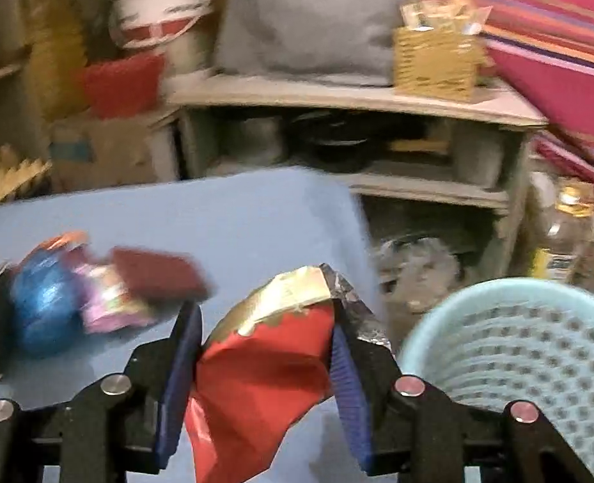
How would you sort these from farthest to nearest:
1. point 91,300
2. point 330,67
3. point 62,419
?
point 330,67
point 91,300
point 62,419

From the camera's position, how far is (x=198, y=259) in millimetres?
398

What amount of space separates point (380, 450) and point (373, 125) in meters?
0.852

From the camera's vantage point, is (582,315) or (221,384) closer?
(221,384)

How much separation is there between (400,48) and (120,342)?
2.194 ft

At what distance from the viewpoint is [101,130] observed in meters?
0.757

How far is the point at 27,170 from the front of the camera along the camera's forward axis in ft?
2.593

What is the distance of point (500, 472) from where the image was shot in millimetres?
62

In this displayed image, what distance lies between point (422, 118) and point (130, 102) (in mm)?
690

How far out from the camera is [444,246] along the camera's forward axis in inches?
37.72

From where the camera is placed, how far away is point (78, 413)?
2.48 inches

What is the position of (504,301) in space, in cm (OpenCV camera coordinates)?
(18.9, 5.6, 32.1)

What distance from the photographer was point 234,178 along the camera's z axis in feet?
1.791

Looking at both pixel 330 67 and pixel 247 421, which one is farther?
pixel 330 67

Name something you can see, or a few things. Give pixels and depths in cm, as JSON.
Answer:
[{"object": "pink wrapper", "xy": [108, 304], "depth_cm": 29.1}, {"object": "blue crumpled bag", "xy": [45, 313], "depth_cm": 26.3}, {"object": "light blue basket", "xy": [546, 384], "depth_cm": 33.6}]

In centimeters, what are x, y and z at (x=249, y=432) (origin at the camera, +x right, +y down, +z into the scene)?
(-1.4, 6.1, 11.4)

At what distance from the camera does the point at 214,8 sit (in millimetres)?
930

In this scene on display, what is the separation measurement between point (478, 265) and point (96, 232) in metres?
0.900
